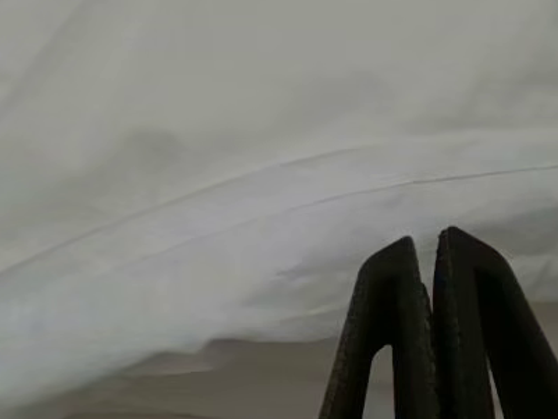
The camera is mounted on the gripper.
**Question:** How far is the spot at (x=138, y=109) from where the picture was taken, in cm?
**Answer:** 29.9 cm

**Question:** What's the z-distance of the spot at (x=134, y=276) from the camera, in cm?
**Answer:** 28.7 cm

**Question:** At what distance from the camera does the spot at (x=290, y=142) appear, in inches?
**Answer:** 11.1 in

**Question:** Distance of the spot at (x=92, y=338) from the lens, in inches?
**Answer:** 11.4 in

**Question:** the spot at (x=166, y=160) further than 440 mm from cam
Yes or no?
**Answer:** no

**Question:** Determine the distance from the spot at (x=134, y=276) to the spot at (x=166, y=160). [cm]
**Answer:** 3.8 cm

